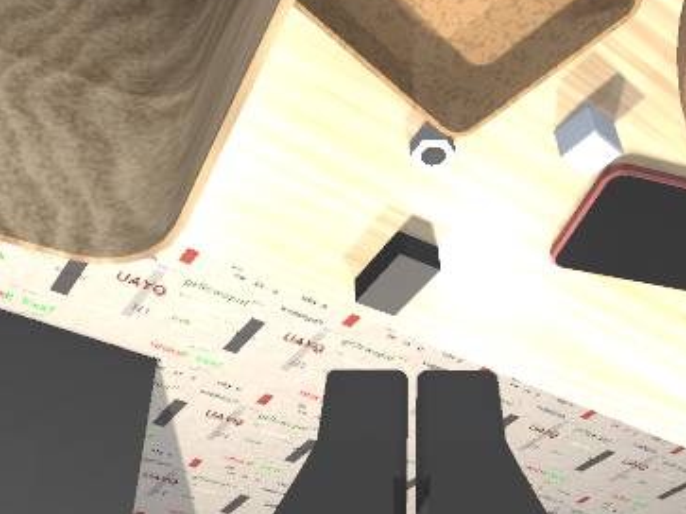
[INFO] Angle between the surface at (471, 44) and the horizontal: 0 degrees
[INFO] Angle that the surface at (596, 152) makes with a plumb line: 90 degrees
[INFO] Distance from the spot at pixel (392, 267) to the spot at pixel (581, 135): 12.4 cm
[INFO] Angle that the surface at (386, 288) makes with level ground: 1 degree
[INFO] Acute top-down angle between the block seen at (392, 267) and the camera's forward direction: 30 degrees
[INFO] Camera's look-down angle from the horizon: 42 degrees
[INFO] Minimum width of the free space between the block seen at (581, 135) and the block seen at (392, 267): 9.6 cm
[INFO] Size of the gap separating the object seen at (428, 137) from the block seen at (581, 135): 4.8 cm
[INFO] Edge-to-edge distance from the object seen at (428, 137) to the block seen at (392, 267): 5.2 cm
